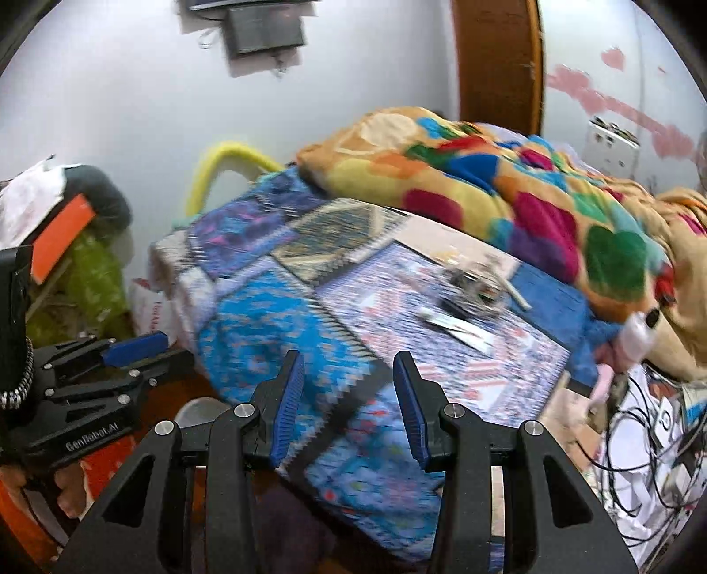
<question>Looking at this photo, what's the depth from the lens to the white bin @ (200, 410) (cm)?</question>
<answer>59.1 cm from the camera.</answer>
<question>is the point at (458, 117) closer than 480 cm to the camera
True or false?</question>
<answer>True.</answer>
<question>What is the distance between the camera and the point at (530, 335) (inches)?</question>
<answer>Its depth is about 10.9 in.</answer>
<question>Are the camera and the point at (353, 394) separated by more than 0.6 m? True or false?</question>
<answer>False.</answer>
